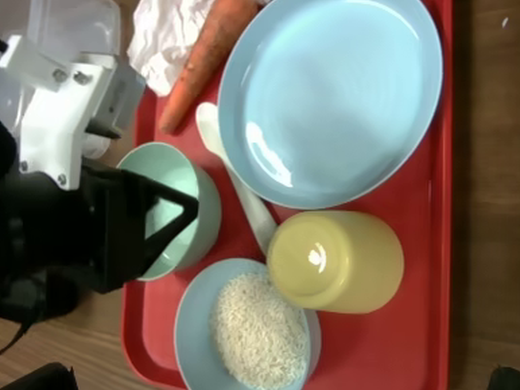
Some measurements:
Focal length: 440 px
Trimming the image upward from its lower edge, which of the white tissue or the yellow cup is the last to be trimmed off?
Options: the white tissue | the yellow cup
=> the white tissue
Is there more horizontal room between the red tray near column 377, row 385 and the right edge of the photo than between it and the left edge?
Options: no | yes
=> no
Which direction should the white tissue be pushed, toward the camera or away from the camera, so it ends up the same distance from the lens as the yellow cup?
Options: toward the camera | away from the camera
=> toward the camera
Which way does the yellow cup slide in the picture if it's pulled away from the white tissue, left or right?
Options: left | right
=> right
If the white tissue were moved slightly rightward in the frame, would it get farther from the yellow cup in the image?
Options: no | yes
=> no
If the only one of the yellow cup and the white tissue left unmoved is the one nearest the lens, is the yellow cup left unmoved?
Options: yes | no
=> yes
